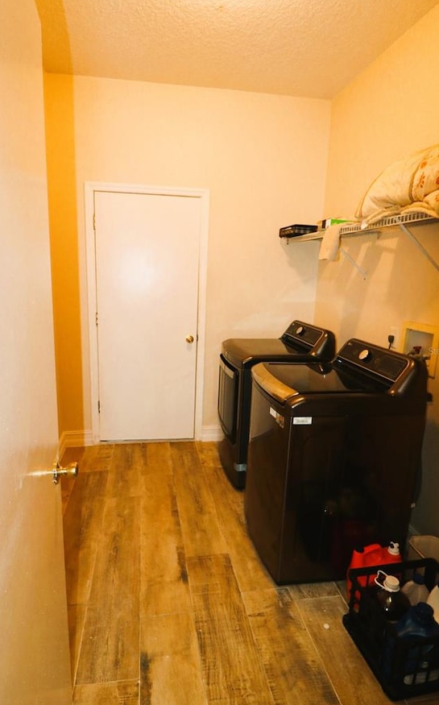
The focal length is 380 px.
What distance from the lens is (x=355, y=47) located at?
2172 mm

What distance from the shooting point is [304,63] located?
92.7 inches

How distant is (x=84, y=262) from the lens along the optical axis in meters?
2.82

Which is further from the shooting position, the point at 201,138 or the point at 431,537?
the point at 201,138

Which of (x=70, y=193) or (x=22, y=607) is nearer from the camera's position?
(x=22, y=607)

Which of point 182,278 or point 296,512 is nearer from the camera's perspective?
point 296,512

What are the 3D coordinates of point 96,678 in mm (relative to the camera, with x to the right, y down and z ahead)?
(-436, 1150, 1332)

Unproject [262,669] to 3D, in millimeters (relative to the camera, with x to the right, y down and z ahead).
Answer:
(155, 1158, 1382)

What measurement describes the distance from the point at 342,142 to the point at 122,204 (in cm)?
166

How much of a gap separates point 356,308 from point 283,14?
5.41 feet

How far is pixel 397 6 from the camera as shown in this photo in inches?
72.3

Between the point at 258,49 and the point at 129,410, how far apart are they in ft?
8.58

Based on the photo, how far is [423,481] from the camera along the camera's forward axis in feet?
6.41

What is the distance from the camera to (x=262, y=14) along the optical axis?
1.91 metres

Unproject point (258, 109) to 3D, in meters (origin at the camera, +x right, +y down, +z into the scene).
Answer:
(0.29, -1.81, 2.80)

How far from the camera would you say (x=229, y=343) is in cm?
269

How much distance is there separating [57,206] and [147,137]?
2.70ft

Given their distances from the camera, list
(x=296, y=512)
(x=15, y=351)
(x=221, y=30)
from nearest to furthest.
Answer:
(x=15, y=351) → (x=296, y=512) → (x=221, y=30)

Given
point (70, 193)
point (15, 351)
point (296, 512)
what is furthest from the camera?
point (70, 193)

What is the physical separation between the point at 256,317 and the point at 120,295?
1.10 metres

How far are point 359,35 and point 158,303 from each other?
2042mm

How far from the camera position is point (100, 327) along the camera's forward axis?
293cm

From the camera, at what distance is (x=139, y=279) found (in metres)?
2.90
